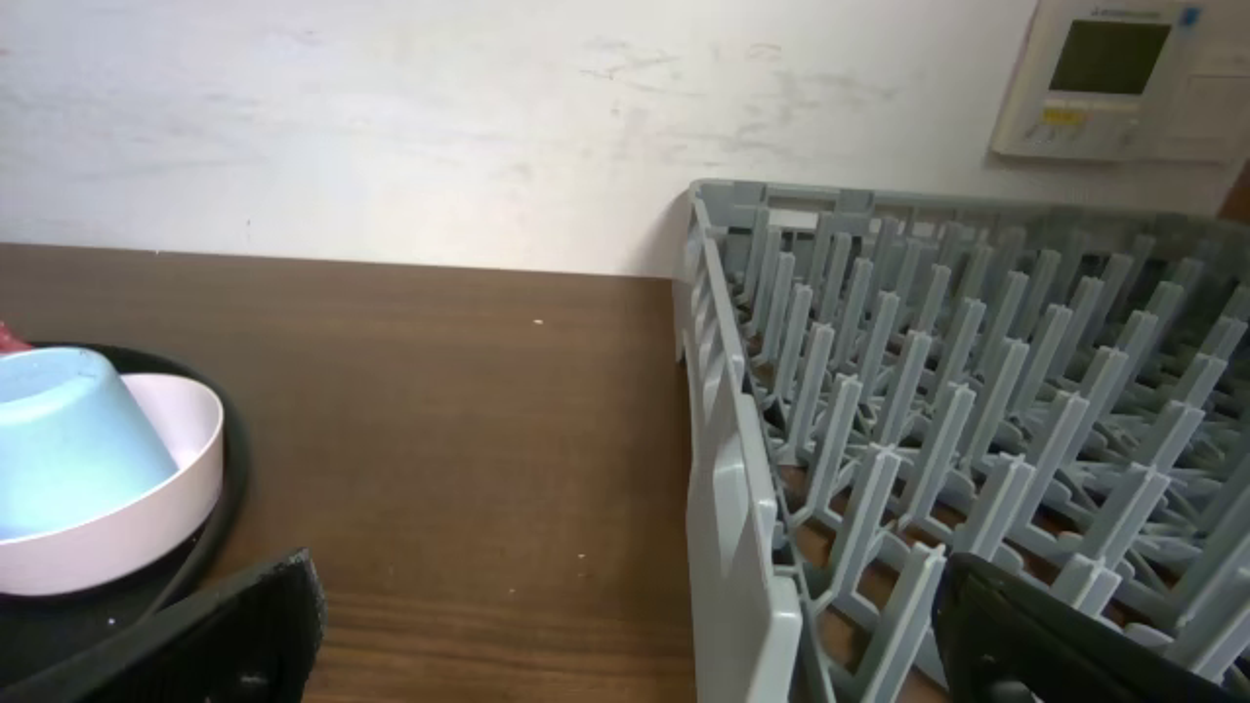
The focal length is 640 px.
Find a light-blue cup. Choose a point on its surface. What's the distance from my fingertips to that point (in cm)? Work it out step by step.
Where the fingertips would meet: at (618, 581), depth ~ 9.5 cm
Light-blue cup: at (84, 455), depth ~ 26.5 cm
Ahead = object depth - fingertip depth = 26.5 - 9.5 = 17.0 cm
Right of the fingertips ~ -22.5 cm
Down from the fingertips ~ 1.0 cm
Straight-line distance = sqrt(ahead**2 + right**2 + down**2) = sqrt(17.0**2 + (-22.5)**2 + 1.0**2) = 28.2 cm
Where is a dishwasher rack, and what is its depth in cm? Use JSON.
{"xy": [883, 303], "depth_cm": 42.1}
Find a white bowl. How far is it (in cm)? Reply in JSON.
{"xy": [67, 559], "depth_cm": 26.0}
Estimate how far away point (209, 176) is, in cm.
58.0
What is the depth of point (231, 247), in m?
0.61
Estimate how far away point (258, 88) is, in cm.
54.1
